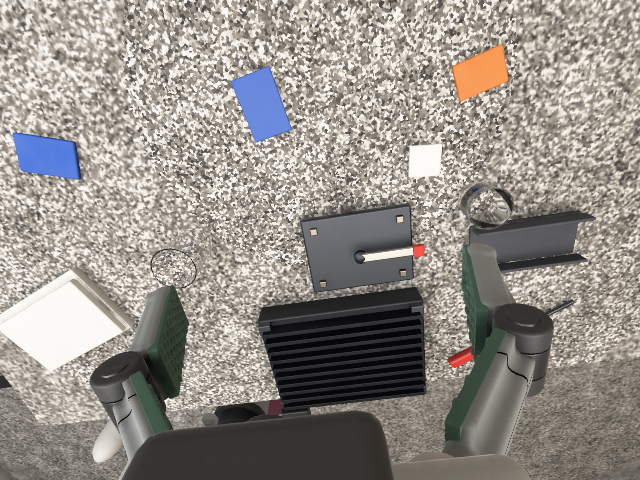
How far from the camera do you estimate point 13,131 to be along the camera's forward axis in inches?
18.89

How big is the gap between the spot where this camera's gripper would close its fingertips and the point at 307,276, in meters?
0.429

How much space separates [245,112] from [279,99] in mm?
54

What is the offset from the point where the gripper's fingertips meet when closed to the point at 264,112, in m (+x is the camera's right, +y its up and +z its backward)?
(-0.081, 0.211, -0.309)

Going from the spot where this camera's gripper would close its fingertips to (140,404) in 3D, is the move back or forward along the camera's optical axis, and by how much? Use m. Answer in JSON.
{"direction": "back", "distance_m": 0.066}

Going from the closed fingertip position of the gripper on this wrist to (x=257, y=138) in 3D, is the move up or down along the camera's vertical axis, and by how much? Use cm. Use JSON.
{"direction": "up", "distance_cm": 17.8}

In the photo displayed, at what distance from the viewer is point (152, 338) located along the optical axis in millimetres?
117

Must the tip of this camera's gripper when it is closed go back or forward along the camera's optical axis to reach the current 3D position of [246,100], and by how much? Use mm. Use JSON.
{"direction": "forward", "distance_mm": 303}

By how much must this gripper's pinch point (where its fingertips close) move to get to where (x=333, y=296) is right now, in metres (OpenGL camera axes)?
(0.027, -0.085, -0.444)

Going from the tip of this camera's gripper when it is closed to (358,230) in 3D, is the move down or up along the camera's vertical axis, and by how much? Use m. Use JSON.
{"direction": "up", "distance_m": 0.038}

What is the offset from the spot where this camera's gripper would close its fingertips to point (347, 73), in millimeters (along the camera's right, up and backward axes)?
(40, 260, -291)

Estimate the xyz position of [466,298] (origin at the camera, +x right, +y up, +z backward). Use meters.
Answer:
(0.063, -0.025, -0.136)

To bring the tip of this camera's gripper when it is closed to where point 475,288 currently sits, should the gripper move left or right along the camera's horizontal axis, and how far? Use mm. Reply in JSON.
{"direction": "right", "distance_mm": 58}

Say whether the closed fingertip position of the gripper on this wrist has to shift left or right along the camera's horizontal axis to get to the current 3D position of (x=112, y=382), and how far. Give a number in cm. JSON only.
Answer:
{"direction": "left", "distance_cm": 6.4}

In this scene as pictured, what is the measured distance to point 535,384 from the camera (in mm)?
97

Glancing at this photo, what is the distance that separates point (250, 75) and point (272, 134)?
84 mm

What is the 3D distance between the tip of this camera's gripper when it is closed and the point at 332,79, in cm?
38.8

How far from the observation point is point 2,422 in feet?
5.339

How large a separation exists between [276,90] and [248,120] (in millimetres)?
60

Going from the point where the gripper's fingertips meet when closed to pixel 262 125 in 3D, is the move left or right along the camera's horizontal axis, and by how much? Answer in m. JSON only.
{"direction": "left", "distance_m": 0.086}
